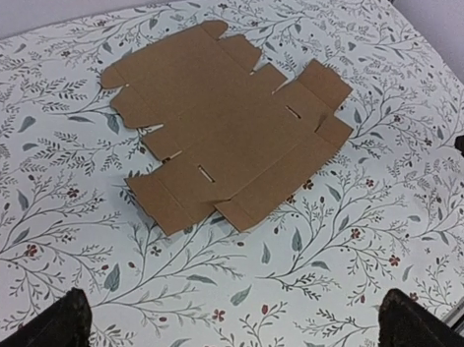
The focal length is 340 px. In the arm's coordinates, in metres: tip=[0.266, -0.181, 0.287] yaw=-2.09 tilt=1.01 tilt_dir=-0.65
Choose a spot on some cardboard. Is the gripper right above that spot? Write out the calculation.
Cardboard: at (242, 141)
Where the gripper would land: (181, 324)
Gap right in the image ≈ 0.068 m
Gap up in the image ≈ 0.246 m
Image right, in the arm's axes = (cos(yaw), sin(yaw)) = (cos(-2.09), sin(-2.09)) = (-0.496, -0.868)
Image up, in the arm's axes = (-sin(yaw), cos(yaw)) = (0.868, -0.496)
Move = gap right · image right + gap up · image up = 0.068 · (-0.496, -0.868) + 0.246 · (0.868, -0.496) = (0.180, -0.181) m
Target = tip + move = (0.266, -0.181) + (0.180, -0.181) = (0.446, -0.362) m
Length of the move = √(0.180² + (-0.181)²) = 0.255 m
Lined up (within 0.02 m)? 0.255 ≥ 0.02, so no
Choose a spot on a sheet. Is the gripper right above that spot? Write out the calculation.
Sheet: at (33, 217)
Where the gripper would land: (181, 324)
Gap right in the image ≈ -0.194 m
Gap up in the image ≈ 0.103 m
Image right, in the arm's axes = (cos(yaw), sin(yaw)) = (cos(-2.09), sin(-2.09)) = (-0.496, -0.868)
Image up, in the arm's axes = (-sin(yaw), cos(yaw)) = (0.868, -0.496)
Move = gap right · image right + gap up · image up = -0.194 · (-0.496, -0.868) + 0.103 · (0.868, -0.496) = (0.186, 0.117) m
Target = tip + move = (0.266, -0.181) + (0.186, 0.117) = (0.452, -0.064) m
Length of the move = √(0.186² + 0.117²) = 0.220 m
Lined up (within 0.02 m)? 0.220 ≥ 0.02, so no
